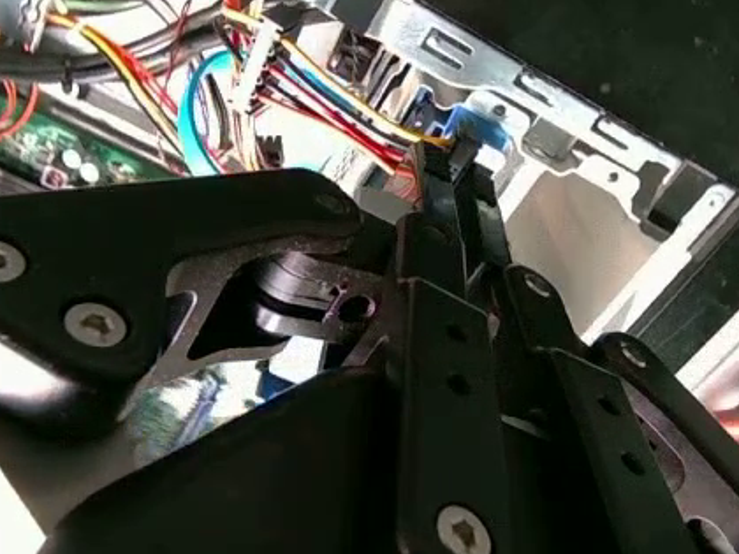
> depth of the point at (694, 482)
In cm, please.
roughly 10.5 cm
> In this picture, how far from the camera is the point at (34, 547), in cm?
roughly 6.4 cm
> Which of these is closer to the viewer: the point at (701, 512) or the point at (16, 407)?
the point at (16, 407)
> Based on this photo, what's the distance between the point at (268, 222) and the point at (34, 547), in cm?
roughly 5.2 cm
